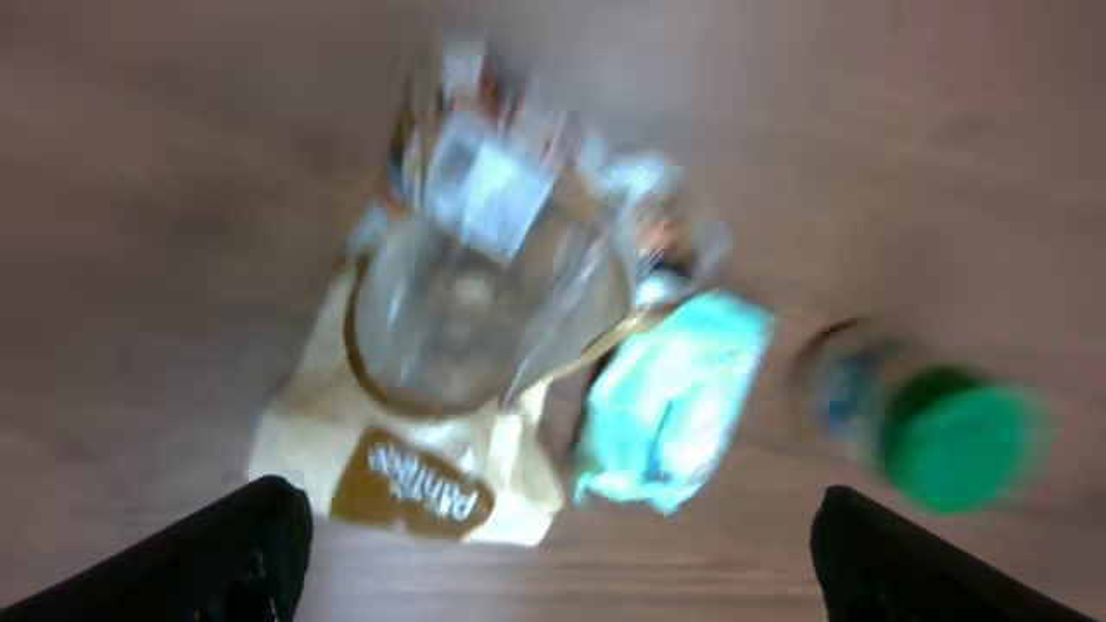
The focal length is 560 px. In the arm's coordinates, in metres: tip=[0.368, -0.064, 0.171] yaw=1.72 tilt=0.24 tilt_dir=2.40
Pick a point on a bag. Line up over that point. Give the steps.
Bag: at (439, 361)
Spot straight below the gripper: (488, 287)
Gap right in the picture ≈ -0.022 m
Gap up in the picture ≈ -0.037 m
Picture right, in the arm's axes = (cos(yaw), sin(yaw)) = (cos(1.72), sin(1.72)) = (-0.149, 0.989)
Picture up, in the arm's axes = (-sin(yaw), cos(yaw)) = (-0.989, -0.149)
Move = gap right × picture right + gap up × picture up = -0.022 × (-0.149, 0.989) + (-0.037) × (-0.989, -0.149) = (0.040, -0.016) m
Target = tip + move = (0.368, -0.064) + (0.040, -0.016) = (0.408, -0.080) m
Length of the move = √(0.040² + (-0.016)²) = 0.043 m
Lined up before moving (within 0.02 m)? 0.043 ≥ 0.02, so no
